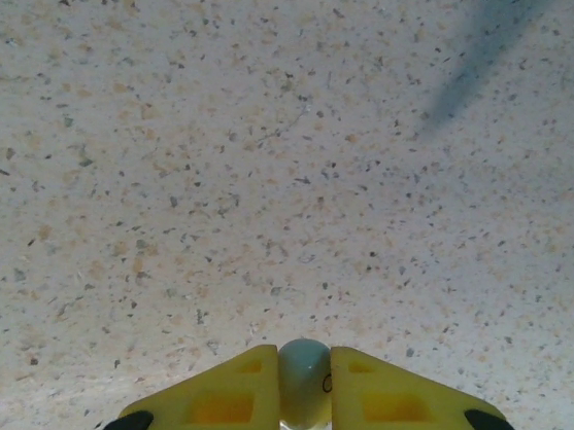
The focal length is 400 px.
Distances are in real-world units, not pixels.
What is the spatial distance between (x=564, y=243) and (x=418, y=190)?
0.081 metres

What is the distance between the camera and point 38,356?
116 millimetres

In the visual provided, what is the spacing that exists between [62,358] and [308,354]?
3.03 inches

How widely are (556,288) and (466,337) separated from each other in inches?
2.04

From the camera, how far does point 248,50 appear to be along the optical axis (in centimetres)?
12.5

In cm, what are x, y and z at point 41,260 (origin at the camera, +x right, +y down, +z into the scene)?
(-6.9, 1.3, 11.4)

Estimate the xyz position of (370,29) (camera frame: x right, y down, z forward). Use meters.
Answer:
(0.028, -0.063, 0.136)

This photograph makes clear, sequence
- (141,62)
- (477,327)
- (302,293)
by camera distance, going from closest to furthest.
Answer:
(141,62) < (302,293) < (477,327)

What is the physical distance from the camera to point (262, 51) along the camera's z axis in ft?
0.415

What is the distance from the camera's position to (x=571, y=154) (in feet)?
0.556

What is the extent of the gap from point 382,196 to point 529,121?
74 mm

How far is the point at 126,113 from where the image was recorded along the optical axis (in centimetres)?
11.7

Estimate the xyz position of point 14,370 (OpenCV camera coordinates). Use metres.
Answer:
(-0.077, 0.044, 0.115)

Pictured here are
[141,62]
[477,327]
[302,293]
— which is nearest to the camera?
[141,62]

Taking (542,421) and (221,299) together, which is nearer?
(221,299)

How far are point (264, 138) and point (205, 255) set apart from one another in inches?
1.63

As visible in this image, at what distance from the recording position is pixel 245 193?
129mm

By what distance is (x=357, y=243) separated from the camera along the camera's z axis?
14.3 centimetres

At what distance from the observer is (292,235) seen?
13.5cm

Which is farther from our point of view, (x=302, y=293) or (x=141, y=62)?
(x=302, y=293)

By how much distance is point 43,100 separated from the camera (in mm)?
111

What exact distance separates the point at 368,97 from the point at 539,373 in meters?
0.147
